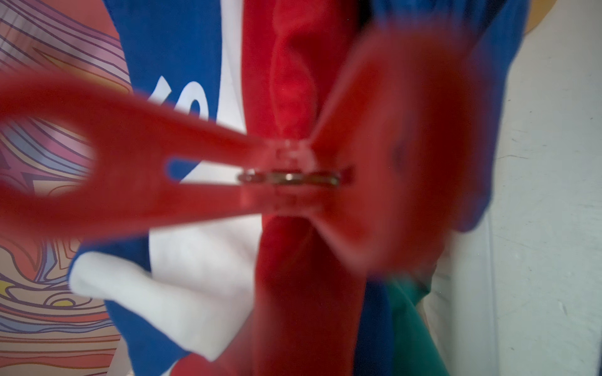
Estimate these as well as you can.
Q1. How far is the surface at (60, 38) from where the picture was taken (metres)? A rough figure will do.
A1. About 0.44 metres

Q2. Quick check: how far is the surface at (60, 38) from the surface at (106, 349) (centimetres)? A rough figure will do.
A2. About 70 centimetres

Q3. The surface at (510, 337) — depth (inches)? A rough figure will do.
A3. About 6 inches

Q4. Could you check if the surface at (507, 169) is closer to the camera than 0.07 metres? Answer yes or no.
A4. No

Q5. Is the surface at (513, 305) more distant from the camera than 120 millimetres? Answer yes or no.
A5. Yes

